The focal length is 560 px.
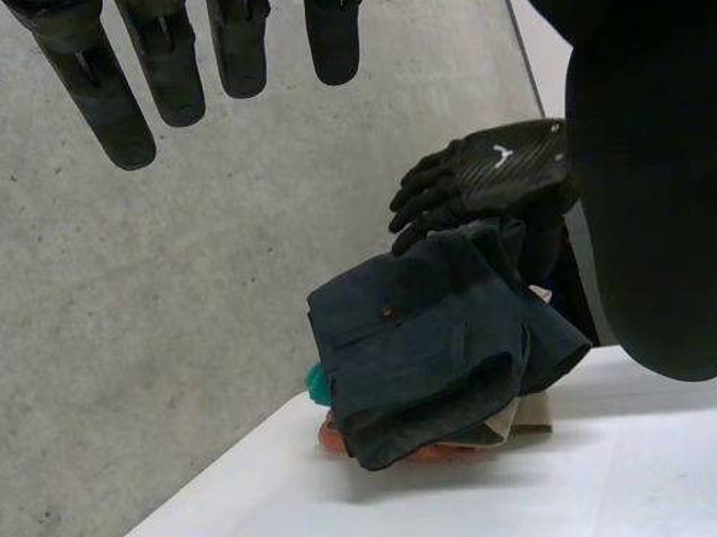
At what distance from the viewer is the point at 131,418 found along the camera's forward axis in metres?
0.705

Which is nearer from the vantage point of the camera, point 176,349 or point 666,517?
point 666,517

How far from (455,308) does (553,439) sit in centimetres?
15.7

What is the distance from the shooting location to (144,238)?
0.781 m

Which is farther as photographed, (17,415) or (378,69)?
(378,69)

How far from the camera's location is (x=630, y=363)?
0.615m

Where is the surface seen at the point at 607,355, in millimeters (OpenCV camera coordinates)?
(292, 102, 655)

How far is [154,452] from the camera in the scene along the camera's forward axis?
0.719 meters

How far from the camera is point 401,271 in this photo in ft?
1.795

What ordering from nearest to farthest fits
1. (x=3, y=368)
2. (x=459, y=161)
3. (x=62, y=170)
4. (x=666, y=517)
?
(x=666, y=517)
(x=459, y=161)
(x=3, y=368)
(x=62, y=170)

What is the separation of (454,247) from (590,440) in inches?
8.39

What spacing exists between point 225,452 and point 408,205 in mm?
487

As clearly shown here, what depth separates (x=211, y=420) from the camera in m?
0.803

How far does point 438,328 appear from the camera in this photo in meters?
0.508

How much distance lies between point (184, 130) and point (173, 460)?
499 mm

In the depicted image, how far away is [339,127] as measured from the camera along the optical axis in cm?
124.2

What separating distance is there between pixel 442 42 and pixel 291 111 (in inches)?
36.10

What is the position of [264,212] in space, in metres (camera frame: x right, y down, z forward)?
(-0.166, -0.098, 0.989)

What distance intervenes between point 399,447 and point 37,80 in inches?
24.94

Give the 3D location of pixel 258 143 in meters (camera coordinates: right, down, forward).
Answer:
(-0.181, -0.227, 1.020)

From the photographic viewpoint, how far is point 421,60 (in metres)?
1.659

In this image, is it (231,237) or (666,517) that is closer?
(666,517)

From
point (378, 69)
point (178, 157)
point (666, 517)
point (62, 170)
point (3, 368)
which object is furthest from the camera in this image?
point (378, 69)
